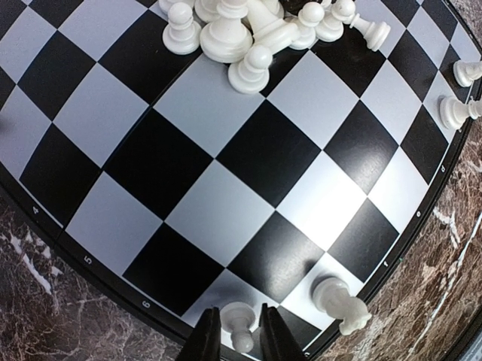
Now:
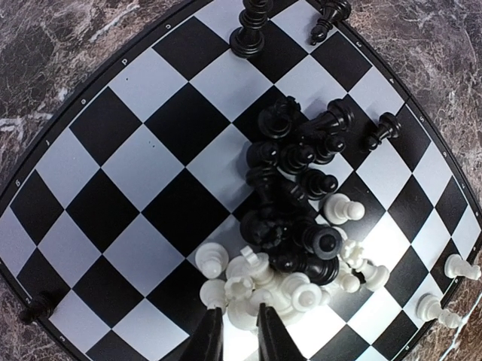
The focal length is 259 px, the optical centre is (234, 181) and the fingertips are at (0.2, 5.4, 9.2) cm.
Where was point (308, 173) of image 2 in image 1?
out of view
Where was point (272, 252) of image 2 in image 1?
out of view
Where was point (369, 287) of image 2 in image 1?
[370, 44]
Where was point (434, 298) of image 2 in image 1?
[454, 98]
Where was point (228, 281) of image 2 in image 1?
out of view
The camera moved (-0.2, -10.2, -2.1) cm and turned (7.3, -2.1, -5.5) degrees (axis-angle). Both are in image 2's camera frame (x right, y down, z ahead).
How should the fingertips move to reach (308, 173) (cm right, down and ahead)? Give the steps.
Same point in image 1: out of view, so can't triangulate
Depth: about 12.2 cm
Right of the camera = (x - centre x) * depth / focal length = (308 - 234) * 12.2 / 259 = 3.5 cm
Down from the camera = (y - centre y) * depth / focal length = (173 - 181) * 12.2 / 259 = -0.4 cm
From the fingertips = (right, down, depth) - fingertips = (3.5, -0.4, 12.2) - (0.2, 5.4, 9.2) = (3.3, -5.8, 3.0) cm
Is that point where the fingertips would close? no
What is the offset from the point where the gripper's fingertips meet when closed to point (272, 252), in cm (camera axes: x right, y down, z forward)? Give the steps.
Same point in image 1: out of view, so can't triangulate
Depth: about 10.1 cm
Right of the camera = (x - centre x) * depth / focal length = (272 - 234) * 10.1 / 259 = 1.5 cm
Down from the camera = (y - centre y) * depth / focal length = (252 - 181) * 10.1 / 259 = 2.8 cm
From the fingertips = (right, down, depth) - fingertips = (1.5, 2.8, 10.1) - (0.2, 5.4, 9.2) = (1.3, -2.6, 0.9) cm
Is that point where the fingertips would close? no
